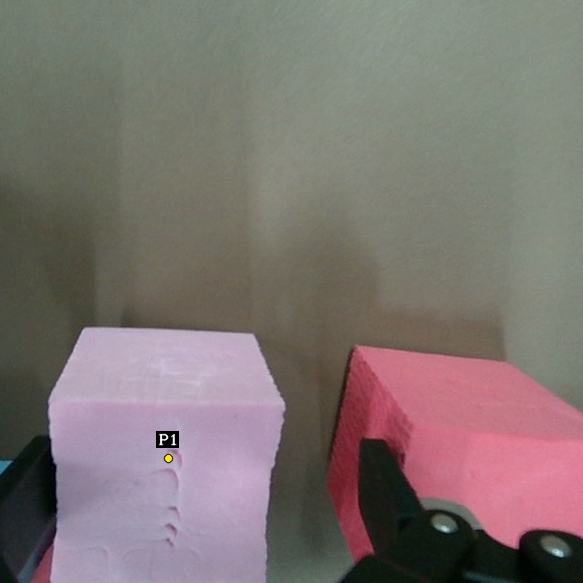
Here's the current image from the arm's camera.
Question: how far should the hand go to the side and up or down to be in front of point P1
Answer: 0.9 cm to the left; 1.8 cm up

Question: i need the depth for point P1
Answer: 13.0 cm

